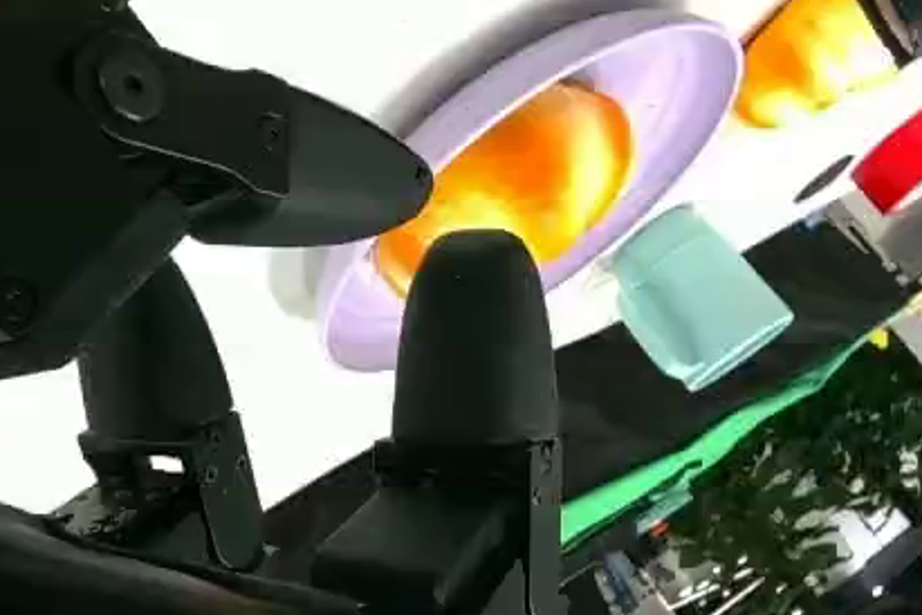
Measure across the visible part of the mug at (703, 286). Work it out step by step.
Actual span ~ 8.3 cm
Edges: (636, 340), (742, 256)
Span in the image = sqrt((742 - 636)**2 + (340 - 256)**2) = 135 px
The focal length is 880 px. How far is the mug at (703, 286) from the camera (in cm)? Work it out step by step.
Depth = focal length * actual span / span in the image = 880 * 8.3 / 135 = 54.1 cm
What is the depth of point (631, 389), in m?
1.035
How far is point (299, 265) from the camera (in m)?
0.324
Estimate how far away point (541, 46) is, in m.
0.263
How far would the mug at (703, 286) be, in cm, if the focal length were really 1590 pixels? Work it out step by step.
Depth = focal length * actual span / span in the image = 1590 * 8.3 / 135 = 97.8 cm
